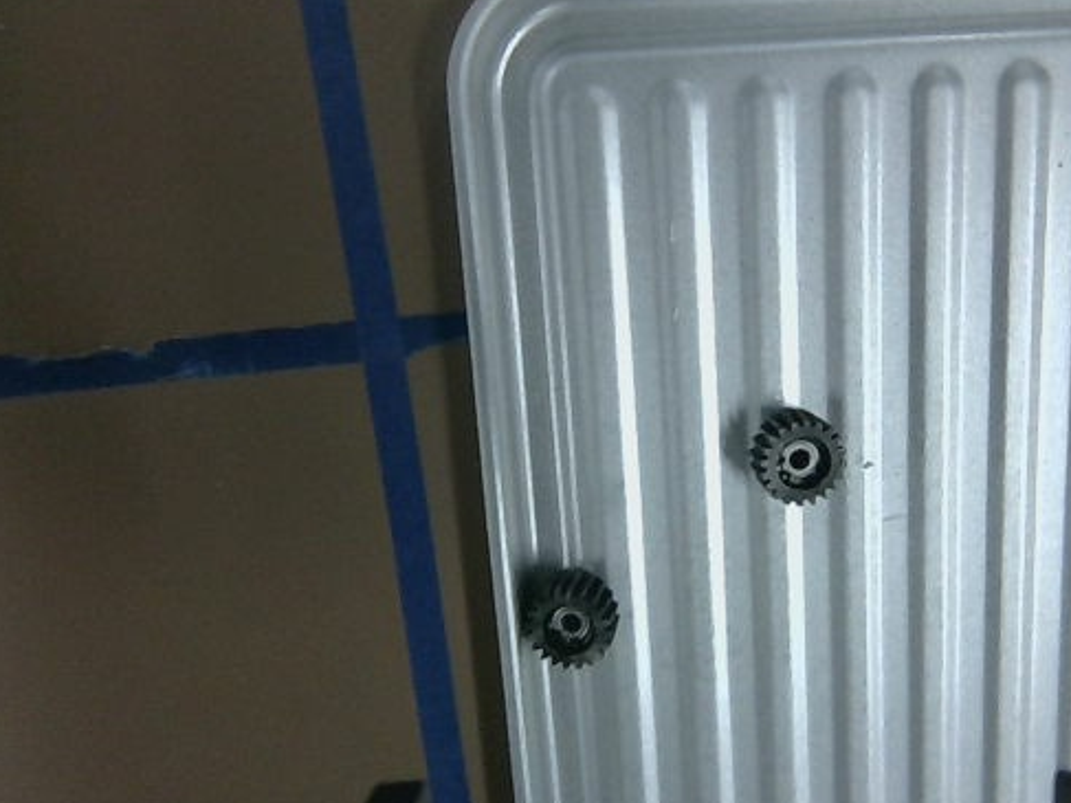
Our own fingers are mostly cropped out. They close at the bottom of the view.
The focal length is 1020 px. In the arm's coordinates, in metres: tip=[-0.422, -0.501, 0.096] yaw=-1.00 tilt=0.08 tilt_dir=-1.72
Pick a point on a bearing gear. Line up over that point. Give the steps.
Bearing gear: at (799, 454)
Going straight down, the gripper lands at: (682, 593)
Offset right in the picture ≈ 0.028 m
Offset up in the picture ≈ 0.037 m
Picture right, in the arm's axes = (cos(yaw), sin(yaw)) = (cos(-1.00), sin(-1.00)) = (0.540, -0.841)
Picture up, in the arm's axes = (-sin(yaw), cos(yaw)) = (0.841, 0.540)
Move = offset right × picture right + offset up × picture up = 0.028 × (0.540, -0.841) + 0.037 × (0.841, 0.540) = (0.046, -0.004) m
New position = tip + move = (-0.422, -0.501) + (0.046, -0.004) = (-0.376, -0.505) m
Length of the move = √(0.046² + (-0.004)²) = 0.046 m
Lined up before moving (within 0.02 m)? 0.046 ≥ 0.02, so no
